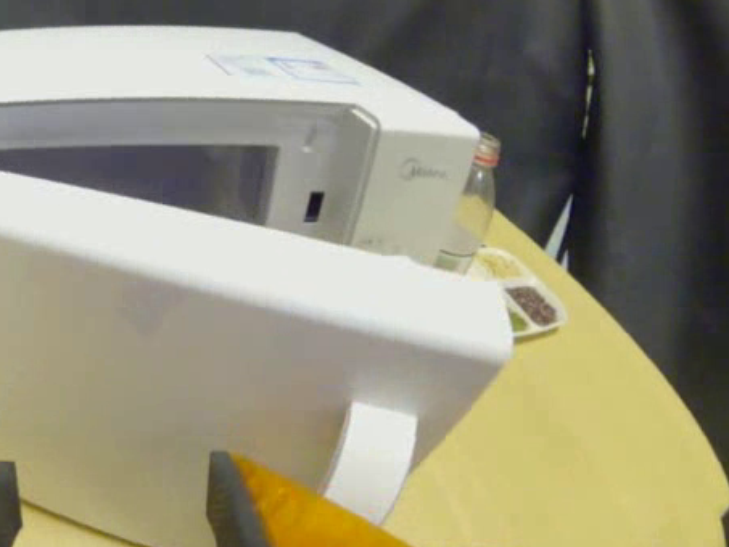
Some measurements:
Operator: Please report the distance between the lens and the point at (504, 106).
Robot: Roughly 992 mm.
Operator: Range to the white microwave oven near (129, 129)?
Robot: Roughly 222 mm.
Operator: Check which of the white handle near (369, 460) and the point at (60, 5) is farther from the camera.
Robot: The point at (60, 5).
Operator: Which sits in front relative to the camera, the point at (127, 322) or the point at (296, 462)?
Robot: The point at (127, 322).
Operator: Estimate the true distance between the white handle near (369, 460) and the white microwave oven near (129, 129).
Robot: Roughly 199 mm.
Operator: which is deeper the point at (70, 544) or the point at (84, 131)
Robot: The point at (70, 544).
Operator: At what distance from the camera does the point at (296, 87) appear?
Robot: Roughly 286 mm.
